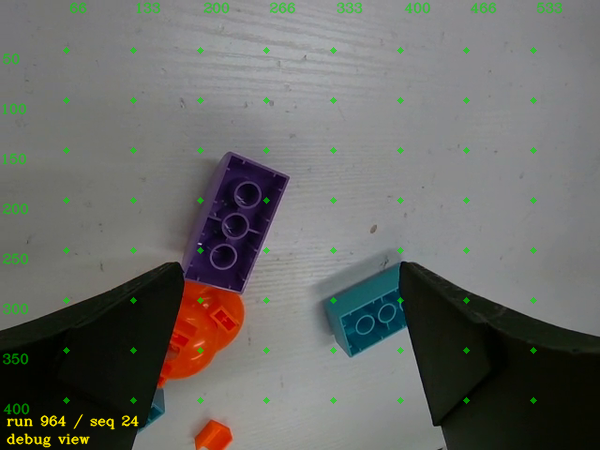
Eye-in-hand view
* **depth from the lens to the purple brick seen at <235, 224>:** 179 millimeters
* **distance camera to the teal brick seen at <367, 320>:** 226 millimeters
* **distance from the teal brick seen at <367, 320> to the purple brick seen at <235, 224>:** 104 millimeters
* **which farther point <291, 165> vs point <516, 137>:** point <516, 137>
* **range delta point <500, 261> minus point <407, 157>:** 57 millimeters
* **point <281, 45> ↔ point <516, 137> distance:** 180 millimeters
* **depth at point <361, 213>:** 224 millimeters
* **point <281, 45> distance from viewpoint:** 181 millimeters
